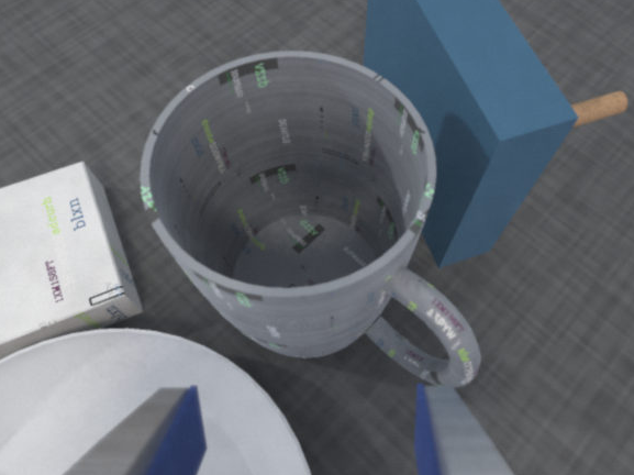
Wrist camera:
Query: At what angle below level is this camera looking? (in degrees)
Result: 63
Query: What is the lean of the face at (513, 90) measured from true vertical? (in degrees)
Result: 90
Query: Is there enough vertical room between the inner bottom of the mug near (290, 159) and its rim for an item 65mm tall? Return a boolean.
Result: true
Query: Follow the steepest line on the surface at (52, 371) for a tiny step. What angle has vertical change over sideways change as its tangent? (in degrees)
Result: 33
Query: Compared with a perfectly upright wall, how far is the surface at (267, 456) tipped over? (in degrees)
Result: 64
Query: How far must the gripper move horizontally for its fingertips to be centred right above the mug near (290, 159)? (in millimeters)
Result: 78
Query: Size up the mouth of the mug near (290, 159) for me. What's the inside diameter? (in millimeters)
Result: 83
